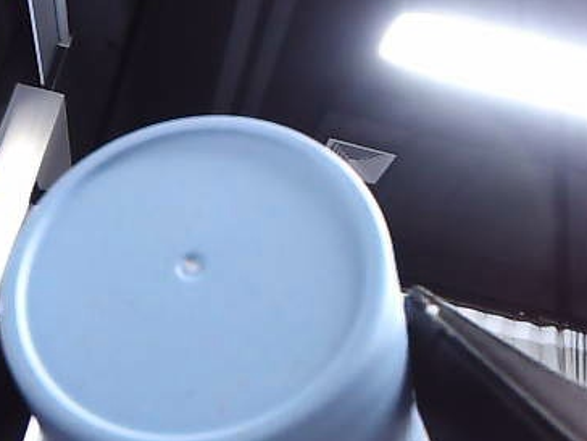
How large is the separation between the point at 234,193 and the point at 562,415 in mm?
51

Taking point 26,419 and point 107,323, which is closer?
point 107,323

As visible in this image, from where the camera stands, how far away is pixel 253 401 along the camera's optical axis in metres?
0.089

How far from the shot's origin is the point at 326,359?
0.300 ft

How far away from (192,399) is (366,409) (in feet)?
0.072

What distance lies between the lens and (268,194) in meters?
0.107

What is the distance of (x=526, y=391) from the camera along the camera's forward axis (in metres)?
0.097

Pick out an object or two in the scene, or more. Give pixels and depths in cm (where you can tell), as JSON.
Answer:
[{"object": "lit ceiling lamp", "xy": [550, 76]}, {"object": "pale cup", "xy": [197, 281], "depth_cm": 9.9}]

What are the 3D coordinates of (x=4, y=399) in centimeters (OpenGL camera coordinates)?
(-4.4, -2.7, -11.0)

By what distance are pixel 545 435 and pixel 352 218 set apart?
35 mm

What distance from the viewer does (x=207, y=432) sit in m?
0.087

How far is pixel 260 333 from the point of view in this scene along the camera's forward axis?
9.4cm

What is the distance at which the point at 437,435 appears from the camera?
12.1cm

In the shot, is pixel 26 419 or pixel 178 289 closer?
pixel 178 289

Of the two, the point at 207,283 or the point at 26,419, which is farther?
the point at 26,419

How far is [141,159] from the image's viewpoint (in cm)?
11.3

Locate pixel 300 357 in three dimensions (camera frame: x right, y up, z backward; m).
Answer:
(0.001, -0.017, -0.092)
